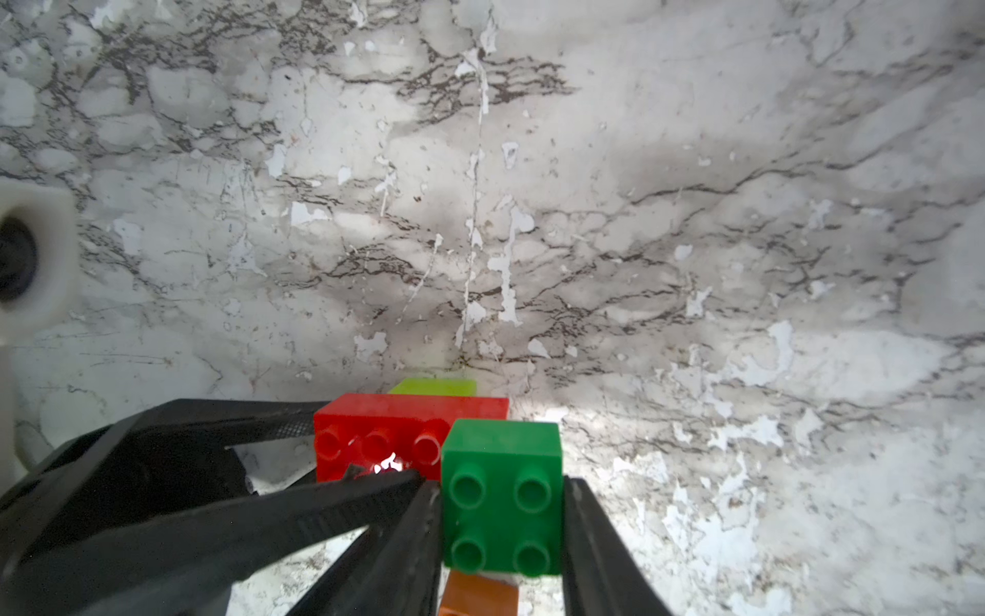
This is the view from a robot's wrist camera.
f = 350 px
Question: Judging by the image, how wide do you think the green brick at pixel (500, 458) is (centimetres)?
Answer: Around 2.9cm, I'd say.

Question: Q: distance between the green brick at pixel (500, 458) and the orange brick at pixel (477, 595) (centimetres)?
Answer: The distance is about 9.8cm.

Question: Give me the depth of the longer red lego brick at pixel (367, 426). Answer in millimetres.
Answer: Maybe 109mm.

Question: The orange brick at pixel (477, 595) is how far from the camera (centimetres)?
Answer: The depth is 14.3cm.

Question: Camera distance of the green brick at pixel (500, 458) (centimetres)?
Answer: About 8.4cm.

